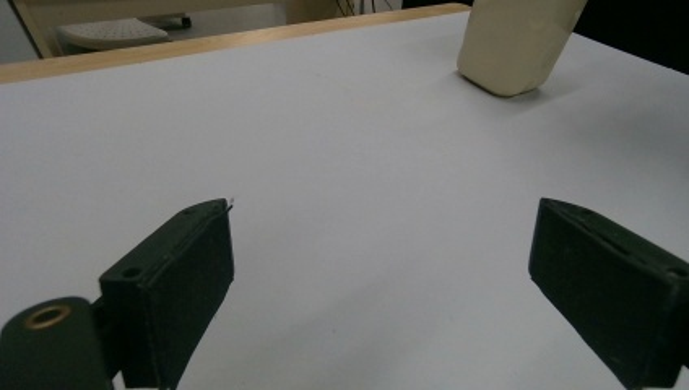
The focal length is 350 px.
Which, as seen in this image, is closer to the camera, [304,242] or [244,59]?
[304,242]

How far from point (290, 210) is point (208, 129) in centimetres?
11.3

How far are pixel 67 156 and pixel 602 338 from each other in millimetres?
310

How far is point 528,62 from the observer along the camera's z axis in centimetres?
33.5

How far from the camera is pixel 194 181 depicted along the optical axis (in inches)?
9.50

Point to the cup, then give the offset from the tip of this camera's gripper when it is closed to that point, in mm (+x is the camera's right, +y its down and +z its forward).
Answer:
(515,44), offset (150, -148, 213)

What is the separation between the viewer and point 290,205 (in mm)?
233

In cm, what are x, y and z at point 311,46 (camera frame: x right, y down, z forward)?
(-4.0, -17.8, 42.1)

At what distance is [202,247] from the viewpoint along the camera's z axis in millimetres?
78

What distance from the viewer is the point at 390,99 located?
13.60 inches

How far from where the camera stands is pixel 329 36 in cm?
44.8

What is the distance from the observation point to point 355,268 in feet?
0.662

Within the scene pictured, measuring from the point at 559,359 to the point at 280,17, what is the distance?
94.90 inches

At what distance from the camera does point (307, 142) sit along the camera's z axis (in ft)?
0.931

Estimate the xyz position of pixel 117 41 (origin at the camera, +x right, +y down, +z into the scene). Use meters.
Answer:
(-0.984, -0.667, 1.516)

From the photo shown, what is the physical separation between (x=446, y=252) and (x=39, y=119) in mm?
321

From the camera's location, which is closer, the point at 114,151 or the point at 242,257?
the point at 242,257

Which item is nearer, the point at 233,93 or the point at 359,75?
the point at 233,93
